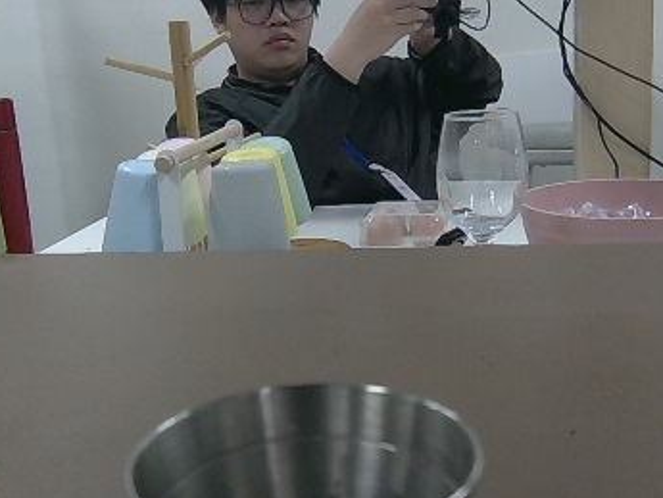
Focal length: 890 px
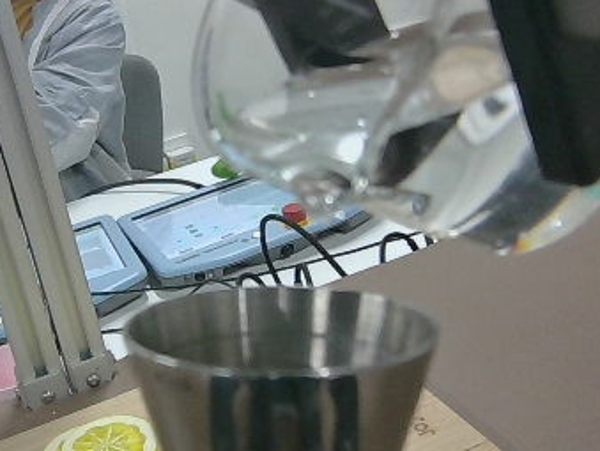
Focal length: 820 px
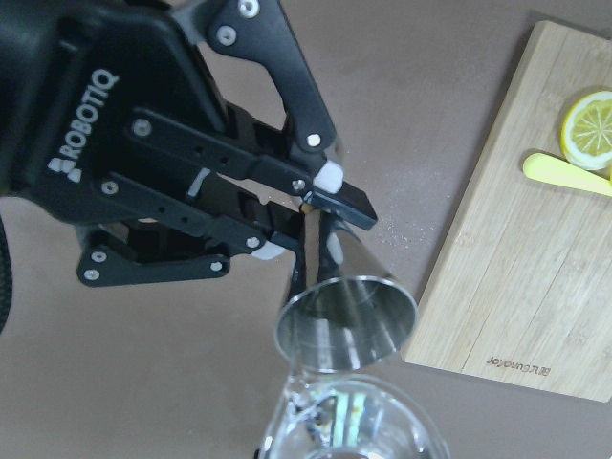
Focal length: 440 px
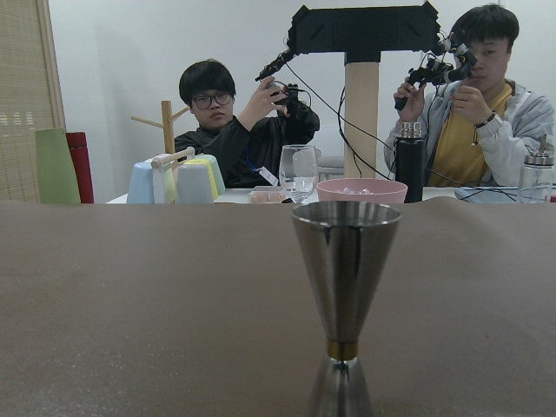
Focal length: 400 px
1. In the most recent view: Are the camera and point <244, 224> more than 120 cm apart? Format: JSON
{"result": false}
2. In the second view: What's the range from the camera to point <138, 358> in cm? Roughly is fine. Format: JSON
{"result_cm": 11}
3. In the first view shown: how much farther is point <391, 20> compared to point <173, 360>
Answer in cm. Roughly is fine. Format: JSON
{"result_cm": 78}
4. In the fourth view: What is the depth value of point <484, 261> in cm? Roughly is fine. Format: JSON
{"result_cm": 43}
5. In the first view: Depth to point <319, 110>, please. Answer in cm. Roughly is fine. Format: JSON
{"result_cm": 130}
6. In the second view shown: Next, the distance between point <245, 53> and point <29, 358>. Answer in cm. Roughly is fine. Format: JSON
{"result_cm": 47}
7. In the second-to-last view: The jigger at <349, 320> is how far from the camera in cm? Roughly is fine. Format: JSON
{"result_cm": 17}
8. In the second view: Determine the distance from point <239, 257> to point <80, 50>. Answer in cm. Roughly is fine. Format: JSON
{"result_cm": 51}
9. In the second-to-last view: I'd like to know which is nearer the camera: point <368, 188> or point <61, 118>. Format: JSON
{"result": "point <61, 118>"}
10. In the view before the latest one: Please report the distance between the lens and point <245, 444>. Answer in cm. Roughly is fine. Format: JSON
{"result_cm": 51}
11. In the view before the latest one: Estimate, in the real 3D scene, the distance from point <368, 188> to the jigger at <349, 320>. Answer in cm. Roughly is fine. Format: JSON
{"result_cm": 24}
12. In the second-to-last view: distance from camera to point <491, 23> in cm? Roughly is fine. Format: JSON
{"result_cm": 35}
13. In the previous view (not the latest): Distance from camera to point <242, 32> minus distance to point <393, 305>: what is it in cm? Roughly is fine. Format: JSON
{"result_cm": -3}
